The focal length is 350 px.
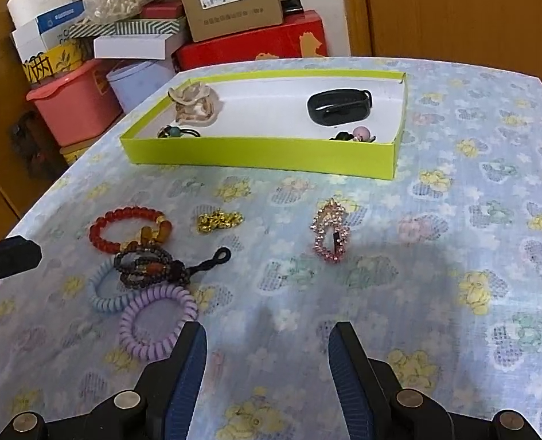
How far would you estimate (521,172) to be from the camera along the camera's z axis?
0.791 feet

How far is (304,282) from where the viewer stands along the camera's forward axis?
0.21 m

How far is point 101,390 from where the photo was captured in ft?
0.58

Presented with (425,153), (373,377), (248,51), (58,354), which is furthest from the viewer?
(248,51)

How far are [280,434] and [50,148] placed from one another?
1.05 m

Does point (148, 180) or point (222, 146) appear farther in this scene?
point (148, 180)

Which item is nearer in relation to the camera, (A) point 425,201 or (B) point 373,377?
(B) point 373,377

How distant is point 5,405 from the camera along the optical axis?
17.1 cm

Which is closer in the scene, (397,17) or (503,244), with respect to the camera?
(503,244)

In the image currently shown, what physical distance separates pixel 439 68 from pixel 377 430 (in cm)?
47.5

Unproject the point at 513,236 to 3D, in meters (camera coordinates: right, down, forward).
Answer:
(0.165, 0.008, 0.199)

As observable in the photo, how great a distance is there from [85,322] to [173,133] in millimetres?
233

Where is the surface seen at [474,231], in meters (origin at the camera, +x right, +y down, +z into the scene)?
(0.137, 0.006, 0.210)

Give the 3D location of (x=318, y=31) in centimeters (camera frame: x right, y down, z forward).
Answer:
(12.5, -49.6, 82.9)

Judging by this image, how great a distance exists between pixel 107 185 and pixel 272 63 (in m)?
0.32

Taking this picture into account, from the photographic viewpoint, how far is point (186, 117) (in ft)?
1.25

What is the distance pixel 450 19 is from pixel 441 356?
1090 millimetres

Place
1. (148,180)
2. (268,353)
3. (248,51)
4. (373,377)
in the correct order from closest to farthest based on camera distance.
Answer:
1. (373,377)
2. (268,353)
3. (148,180)
4. (248,51)

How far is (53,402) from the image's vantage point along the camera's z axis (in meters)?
0.17

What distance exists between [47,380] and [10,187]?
2.715 feet

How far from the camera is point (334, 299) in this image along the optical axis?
0.20 metres

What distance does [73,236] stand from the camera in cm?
29.4

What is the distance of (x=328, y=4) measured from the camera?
0.91 metres
